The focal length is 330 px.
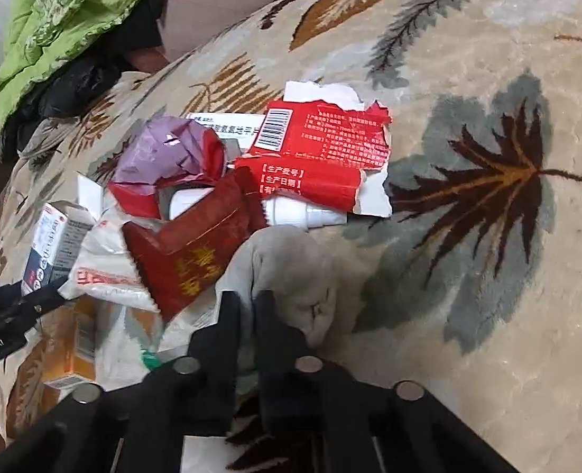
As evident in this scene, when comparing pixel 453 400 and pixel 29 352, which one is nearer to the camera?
pixel 453 400

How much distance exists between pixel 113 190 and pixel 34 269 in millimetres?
99

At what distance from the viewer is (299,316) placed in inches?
5.05

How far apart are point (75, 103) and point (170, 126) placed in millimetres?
504

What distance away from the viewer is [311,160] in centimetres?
16.1

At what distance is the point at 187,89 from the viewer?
350 millimetres

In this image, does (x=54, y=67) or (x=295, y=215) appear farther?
(x=54, y=67)

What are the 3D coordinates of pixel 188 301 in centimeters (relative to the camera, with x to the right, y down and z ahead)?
(-5.0, 3.3, 15.4)

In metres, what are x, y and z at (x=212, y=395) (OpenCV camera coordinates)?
(-0.019, 0.041, 0.074)

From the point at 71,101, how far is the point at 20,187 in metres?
0.283

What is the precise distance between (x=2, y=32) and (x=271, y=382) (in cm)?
124.0

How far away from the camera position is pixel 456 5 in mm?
199

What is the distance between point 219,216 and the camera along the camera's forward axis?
0.149 meters

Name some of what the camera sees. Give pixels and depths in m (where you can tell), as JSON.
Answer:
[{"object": "leaf-patterned blanket", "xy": [514, 261], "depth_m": 0.118}, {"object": "crumpled clear plastic bag", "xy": [183, 331]}]

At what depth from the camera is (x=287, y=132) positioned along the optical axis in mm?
193

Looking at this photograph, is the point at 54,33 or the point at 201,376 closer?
the point at 201,376

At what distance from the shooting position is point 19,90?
45.0 cm

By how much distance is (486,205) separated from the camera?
0.136 m
